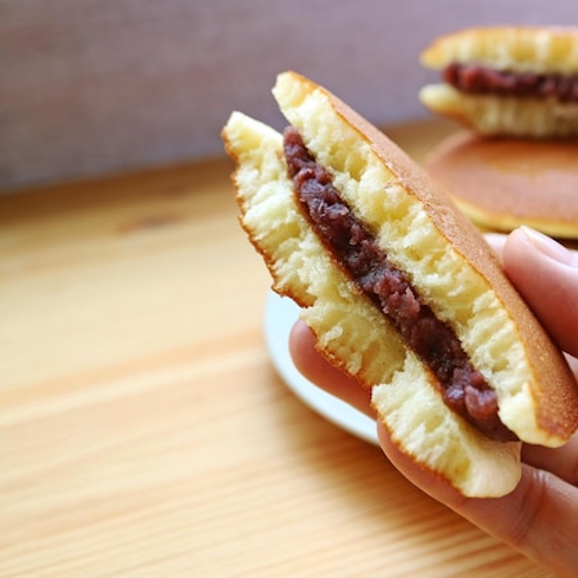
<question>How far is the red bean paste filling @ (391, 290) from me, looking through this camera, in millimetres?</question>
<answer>about 251 mm</answer>
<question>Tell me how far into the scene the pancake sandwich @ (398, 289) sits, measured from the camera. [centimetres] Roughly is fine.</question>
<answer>about 25 cm</answer>
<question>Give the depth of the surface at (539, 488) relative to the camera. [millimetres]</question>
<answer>about 269 mm</answer>
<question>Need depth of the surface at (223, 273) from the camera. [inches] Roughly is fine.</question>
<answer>about 16 in</answer>
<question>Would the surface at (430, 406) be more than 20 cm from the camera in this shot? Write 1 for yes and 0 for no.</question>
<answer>1</answer>
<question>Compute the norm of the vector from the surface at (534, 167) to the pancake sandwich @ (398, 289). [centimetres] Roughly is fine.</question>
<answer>about 14 cm</answer>
